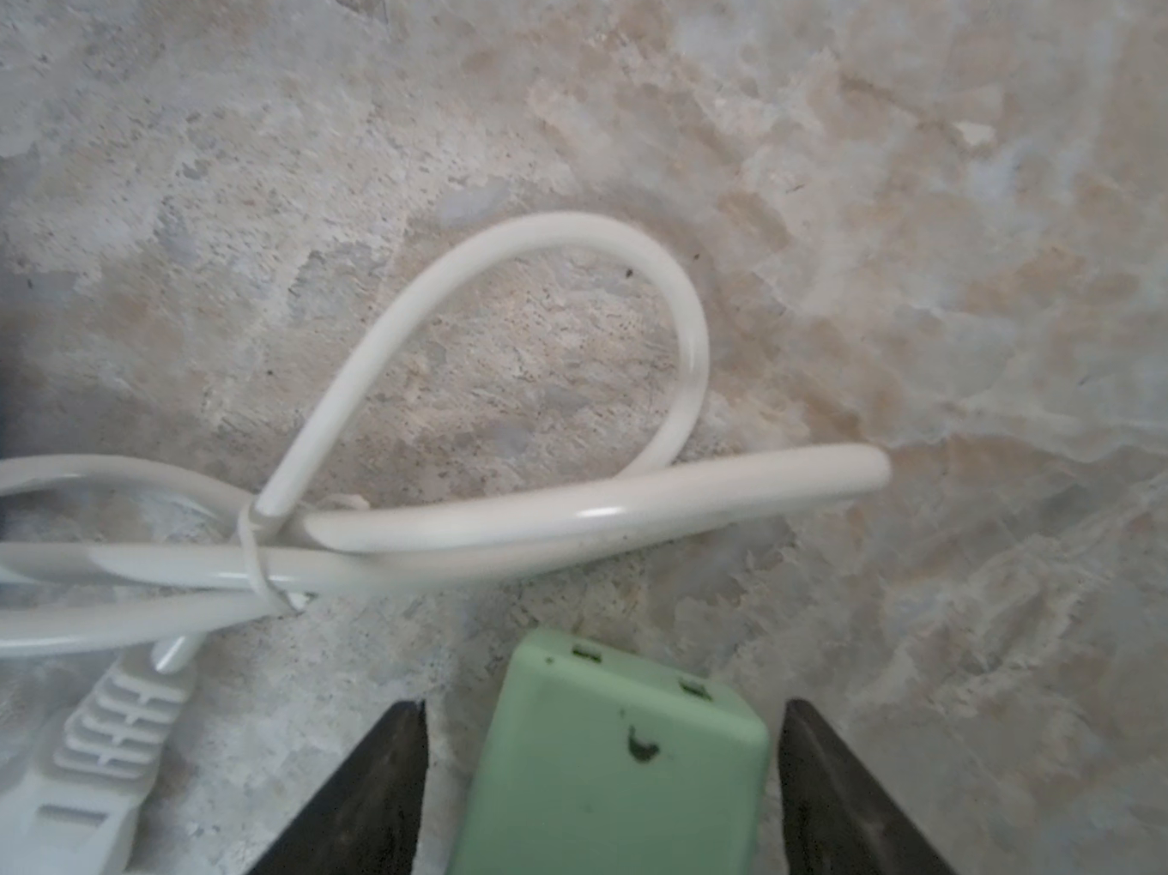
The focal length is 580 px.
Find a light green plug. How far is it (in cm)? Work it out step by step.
Pixel: (614, 762)
Endpoints: (483, 750), (756, 831)
Size in pixels = √((756 − 483)² + (831 − 750)²) = 285 px
True size ≈ 3.9 cm
Depth = focal length × true size ÷ size in pixels = 580 × 3.9 ÷ 285 = 7.9 cm
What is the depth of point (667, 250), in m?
0.12
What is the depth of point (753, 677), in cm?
10.7
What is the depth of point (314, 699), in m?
0.11
